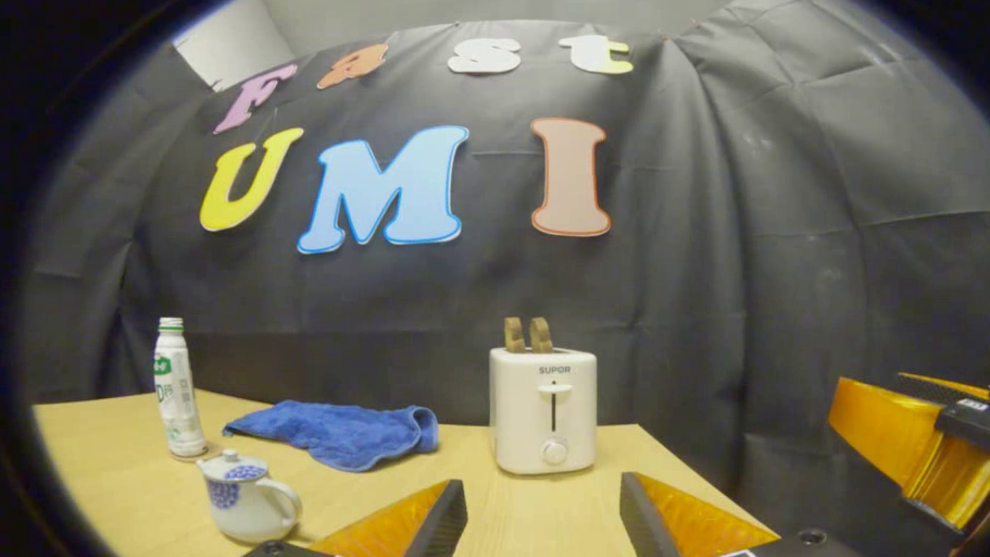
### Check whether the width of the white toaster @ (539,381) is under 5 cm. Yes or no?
No.

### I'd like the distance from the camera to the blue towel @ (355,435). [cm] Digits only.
43.8

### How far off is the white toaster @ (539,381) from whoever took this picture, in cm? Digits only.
40.0

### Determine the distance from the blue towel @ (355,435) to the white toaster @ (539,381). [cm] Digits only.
28.9

